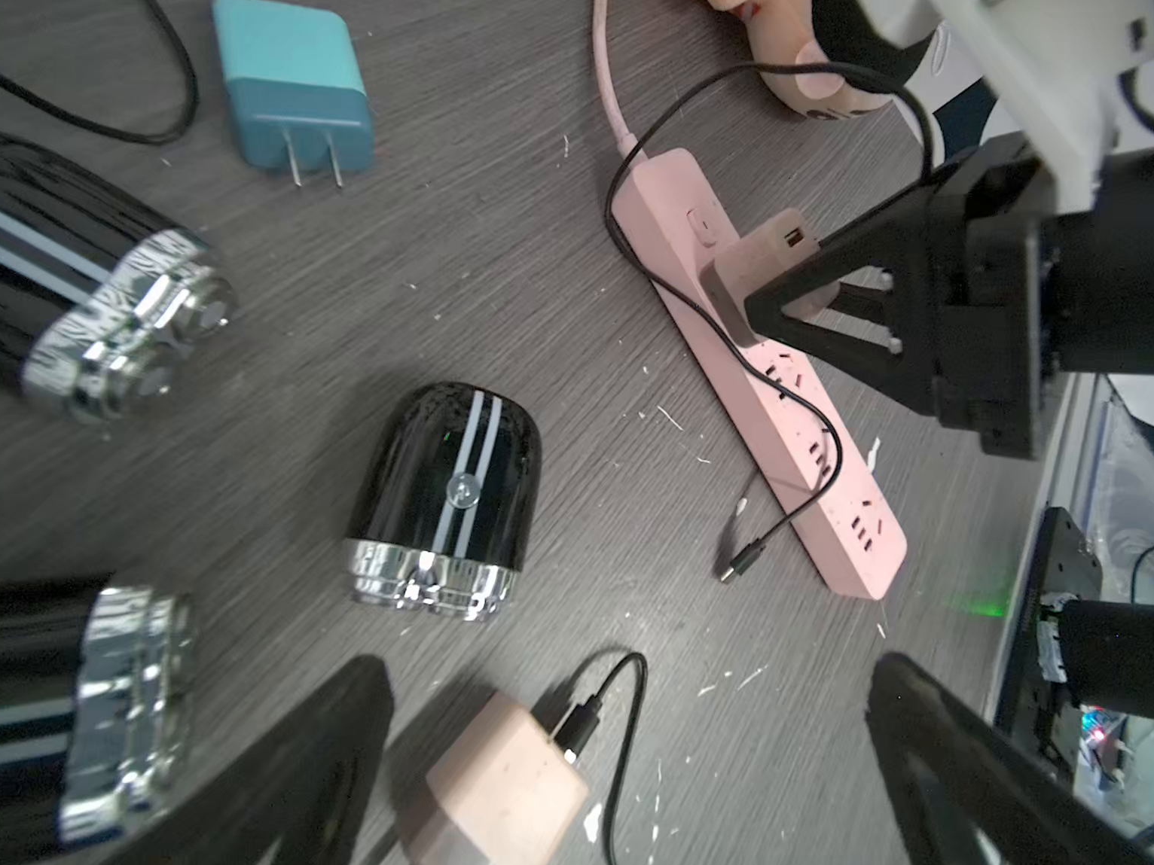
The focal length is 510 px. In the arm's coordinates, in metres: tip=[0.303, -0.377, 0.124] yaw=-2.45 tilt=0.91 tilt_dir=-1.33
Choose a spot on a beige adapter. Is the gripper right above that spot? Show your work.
Beige adapter: pixel (498, 805)
Spot straight below the gripper: (478, 635)
Error right in the picture ≈ 0.002 m
Error up in the picture ≈ -0.041 m
Picture right, in the arm's axes = (cos(yaw), sin(yaw)) = (cos(-2.45), sin(-2.45)) = (-0.770, -0.638)
Picture up, in the arm's axes = (-sin(yaw), cos(yaw)) = (0.638, -0.770)
Move = error right × picture right + error up × picture up = 0.002 × (-0.770, -0.638) + (-0.041) × (0.638, -0.770) = (-0.028, 0.030) m
Target = tip + move = (0.303, -0.377) + (-0.028, 0.030) = (0.275, -0.347) m
Distance to move = √((-0.028)² + 0.030²) = 0.041 m
Lined up (within 0.02 m)? 0.041 ≥ 0.02, so no
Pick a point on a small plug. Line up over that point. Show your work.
Small plug: pixel (287, 53)
Spot straight below the gripper: (478, 635)
Error right in the picture ≈ -0.087 m
Error up in the picture ≈ 0.174 m
Picture right, in the arm's axes = (cos(yaw), sin(yaw)) = (cos(-2.45), sin(-2.45)) = (-0.770, -0.638)
Picture up, in the arm's axes = (-sin(yaw), cos(yaw)) = (0.638, -0.770)
Move = error right × picture right + error up × picture up = -0.087 × (-0.770, -0.638) + 0.174 × (0.638, -0.770) = (0.178, -0.078) m
Target = tip + move = (0.303, -0.377) + (0.178, -0.078) = (0.481, -0.455) m
Distance to move = √(0.178² + (-0.078)²) = 0.194 m
Lined up before moving (within 0.02 m)? 0.194 ≥ 0.02, so no
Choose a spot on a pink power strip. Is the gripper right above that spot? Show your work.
Pink power strip: pixel (669, 213)
Spot straight below the gripper: (478, 635)
Error right in the picture ≈ 0.069 m
Error up in the picture ≈ 0.174 m
Picture right, in the arm's axes = (cos(yaw), sin(yaw)) = (cos(-2.45), sin(-2.45)) = (-0.770, -0.638)
Picture up, in the arm's axes = (-sin(yaw), cos(yaw)) = (0.638, -0.770)
Move = error right × picture right + error up × picture up = 0.069 × (-0.770, -0.638) + 0.174 × (0.638, -0.770) = (0.058, -0.178) m
Target = tip + move = (0.303, -0.377) + (0.058, -0.178) = (0.361, -0.555) m
Distance to move = √(0.058² + (-0.178)²) = 0.187 m
Lined up (within 0.02 m)? 0.187 ≥ 0.02, so no
